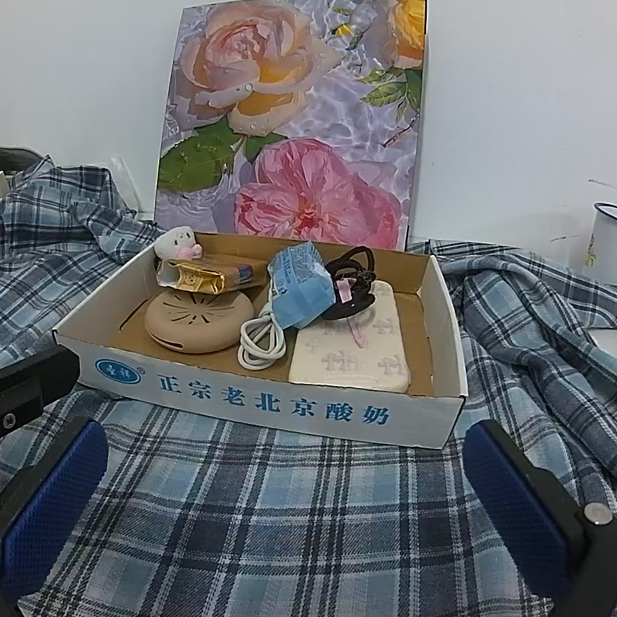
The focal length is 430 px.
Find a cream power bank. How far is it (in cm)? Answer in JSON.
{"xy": [353, 356], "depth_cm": 26.3}
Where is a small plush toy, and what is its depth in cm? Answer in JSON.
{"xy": [180, 245], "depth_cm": 35.1}
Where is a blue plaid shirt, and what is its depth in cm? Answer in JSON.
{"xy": [284, 528], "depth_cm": 17.3}
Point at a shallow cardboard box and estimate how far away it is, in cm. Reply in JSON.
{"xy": [277, 397], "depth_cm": 21.2}
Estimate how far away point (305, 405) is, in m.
0.21
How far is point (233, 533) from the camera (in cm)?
16.9
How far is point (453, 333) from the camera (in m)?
0.24
